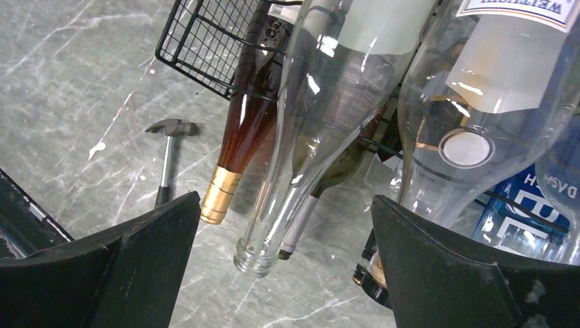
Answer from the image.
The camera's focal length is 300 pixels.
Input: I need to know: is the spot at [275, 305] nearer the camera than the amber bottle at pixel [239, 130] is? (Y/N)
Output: N.
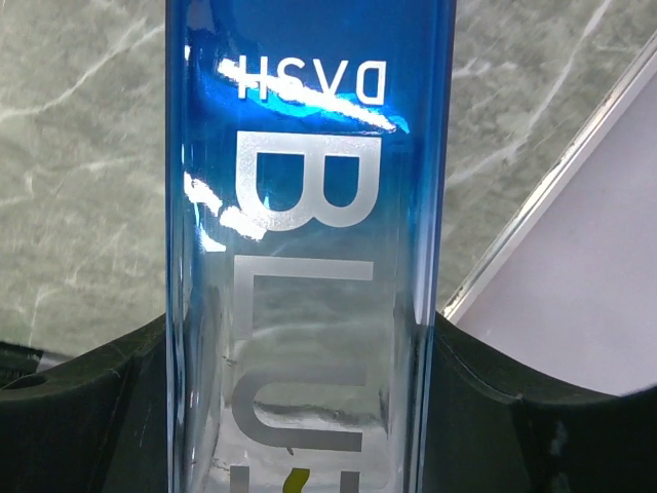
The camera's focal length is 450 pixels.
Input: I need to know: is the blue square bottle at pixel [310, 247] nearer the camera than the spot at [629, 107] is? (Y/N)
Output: Y.
